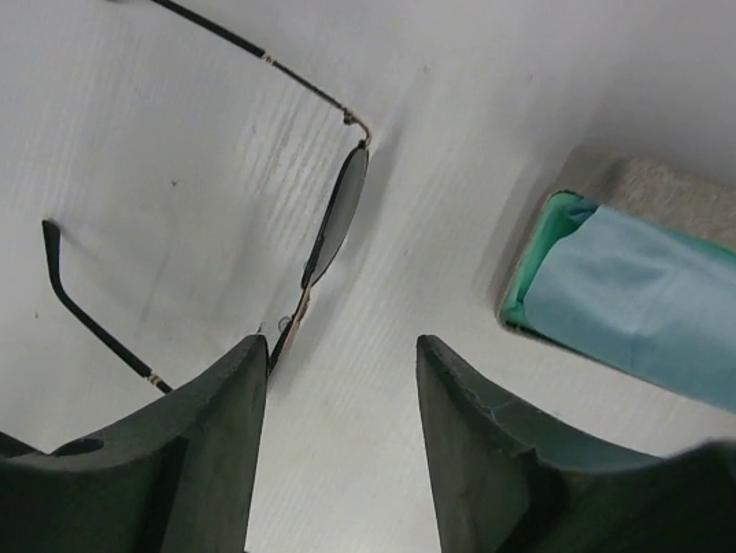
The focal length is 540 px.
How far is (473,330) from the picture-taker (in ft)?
0.837

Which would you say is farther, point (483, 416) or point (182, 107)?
point (182, 107)

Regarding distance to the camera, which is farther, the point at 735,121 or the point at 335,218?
the point at 735,121

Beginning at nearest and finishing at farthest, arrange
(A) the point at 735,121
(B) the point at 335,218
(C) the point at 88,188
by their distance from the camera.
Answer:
(B) the point at 335,218 → (A) the point at 735,121 → (C) the point at 88,188

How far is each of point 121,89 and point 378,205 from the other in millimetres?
133

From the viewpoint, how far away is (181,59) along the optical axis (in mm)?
242

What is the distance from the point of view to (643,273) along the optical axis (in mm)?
231

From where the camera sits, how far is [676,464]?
0.040m

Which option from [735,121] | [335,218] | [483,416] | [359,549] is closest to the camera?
[483,416]

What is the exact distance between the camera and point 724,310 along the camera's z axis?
0.240m

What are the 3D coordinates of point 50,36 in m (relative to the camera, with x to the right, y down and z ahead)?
(-0.149, -0.113, 0.245)

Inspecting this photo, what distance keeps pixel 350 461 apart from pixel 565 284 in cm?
13.8

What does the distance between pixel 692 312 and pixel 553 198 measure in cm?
8.3

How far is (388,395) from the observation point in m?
0.266

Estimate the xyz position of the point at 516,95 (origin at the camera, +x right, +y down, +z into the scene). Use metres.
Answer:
(0.063, -0.078, 0.232)

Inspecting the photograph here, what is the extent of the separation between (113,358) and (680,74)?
297 mm

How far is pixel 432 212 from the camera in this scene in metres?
0.246

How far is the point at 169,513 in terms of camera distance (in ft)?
0.215

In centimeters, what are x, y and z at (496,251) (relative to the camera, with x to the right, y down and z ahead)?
(5.8, -1.1, 24.7)

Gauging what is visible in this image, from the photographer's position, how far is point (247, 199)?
25.2cm

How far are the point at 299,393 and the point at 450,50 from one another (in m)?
0.176

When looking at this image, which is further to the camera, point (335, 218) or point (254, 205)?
point (254, 205)

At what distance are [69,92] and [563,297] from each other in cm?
25.0
